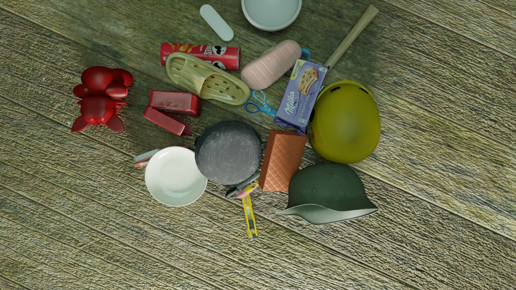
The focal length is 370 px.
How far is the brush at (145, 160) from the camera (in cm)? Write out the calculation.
Edges: (134, 165), (188, 145)
Physical span across the view ≈ 17.4 cm
Span in pixels = √((188 - 134)² + (165 - 145)²) = 58 px
Distance = focal length × physical span / span in pixels = 370 × 17.4 / 58 = 111.0 cm
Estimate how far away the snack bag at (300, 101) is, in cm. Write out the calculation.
Edges: (312, 62), (289, 127)
Physical span across the view ≈ 19.6 cm
Span in pixels = √((312 - 289)² + (127 - 62)²) = 69 px
Distance = focal length × physical span / span in pixels = 370 × 19.6 / 69 = 105.1 cm
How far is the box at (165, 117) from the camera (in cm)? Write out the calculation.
Edges: (149, 98), (200, 115)
Physical span across the view ≈ 15.3 cm
Span in pixels = √((200 - 149)² + (115 - 98)²) = 54 px
Distance = focal length × physical span / span in pixels = 370 × 15.3 / 54 = 104.8 cm
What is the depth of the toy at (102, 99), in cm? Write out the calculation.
Edges: (116, 68), (116, 131)
Physical span across the view ≈ 18.4 cm
Span in pixels = 131 - 68 = 63 px
Distance = focal length × physical span / span in pixels = 370 × 18.4 / 63 = 108.1 cm
